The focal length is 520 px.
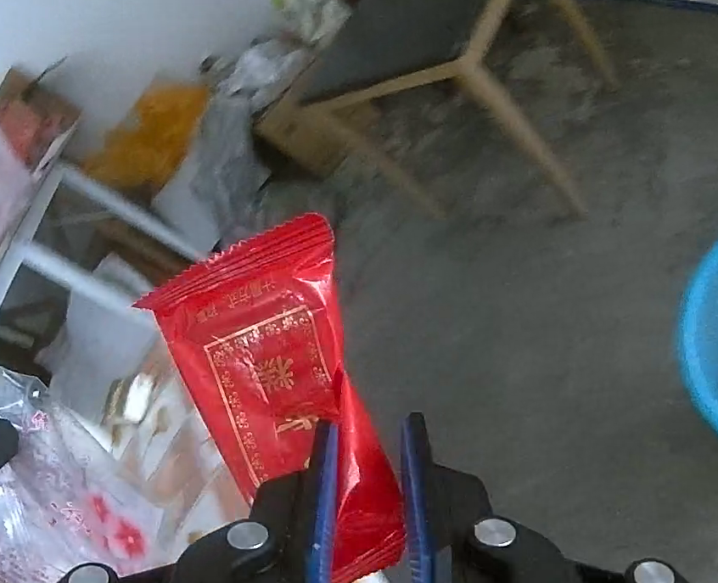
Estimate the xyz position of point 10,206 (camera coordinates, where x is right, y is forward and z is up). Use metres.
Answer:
(-0.705, 0.880, 0.178)

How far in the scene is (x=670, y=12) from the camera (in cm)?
88.3

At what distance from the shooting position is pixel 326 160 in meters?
1.562

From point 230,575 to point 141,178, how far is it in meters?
1.869

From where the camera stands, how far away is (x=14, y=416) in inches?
6.97

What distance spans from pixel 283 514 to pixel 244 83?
4.962 feet

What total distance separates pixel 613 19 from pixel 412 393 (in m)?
0.972

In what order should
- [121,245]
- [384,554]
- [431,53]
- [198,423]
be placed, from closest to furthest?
1. [384,554]
2. [198,423]
3. [431,53]
4. [121,245]

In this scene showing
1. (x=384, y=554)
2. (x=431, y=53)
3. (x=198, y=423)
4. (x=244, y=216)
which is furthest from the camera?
(x=244, y=216)

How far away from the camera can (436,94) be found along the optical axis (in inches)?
54.76

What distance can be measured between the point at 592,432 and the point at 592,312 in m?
0.191

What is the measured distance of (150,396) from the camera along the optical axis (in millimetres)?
570

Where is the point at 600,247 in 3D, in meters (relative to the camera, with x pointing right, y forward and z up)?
(0.396, 0.794, 0.075)

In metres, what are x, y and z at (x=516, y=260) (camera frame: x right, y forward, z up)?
(0.284, 0.916, 0.058)

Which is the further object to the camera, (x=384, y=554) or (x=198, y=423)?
(x=198, y=423)

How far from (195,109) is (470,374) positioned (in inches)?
54.08

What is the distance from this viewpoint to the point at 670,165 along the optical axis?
75.3 cm

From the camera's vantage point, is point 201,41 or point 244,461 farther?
point 201,41

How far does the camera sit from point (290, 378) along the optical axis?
5.05 inches

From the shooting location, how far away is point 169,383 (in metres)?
0.544

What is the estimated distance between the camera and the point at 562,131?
97.2 centimetres

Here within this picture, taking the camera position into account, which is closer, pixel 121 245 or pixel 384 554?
pixel 384 554
